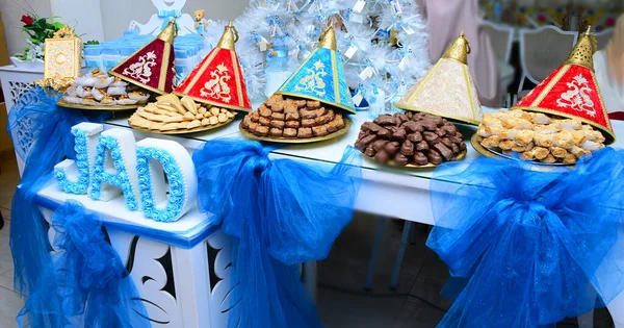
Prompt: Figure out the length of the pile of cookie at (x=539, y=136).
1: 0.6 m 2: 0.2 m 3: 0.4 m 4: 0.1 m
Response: 3

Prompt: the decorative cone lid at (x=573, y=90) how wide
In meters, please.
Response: 0.3 m

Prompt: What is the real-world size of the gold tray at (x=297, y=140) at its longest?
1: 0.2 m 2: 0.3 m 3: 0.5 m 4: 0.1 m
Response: 2

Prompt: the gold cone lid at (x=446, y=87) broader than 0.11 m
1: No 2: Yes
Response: 2

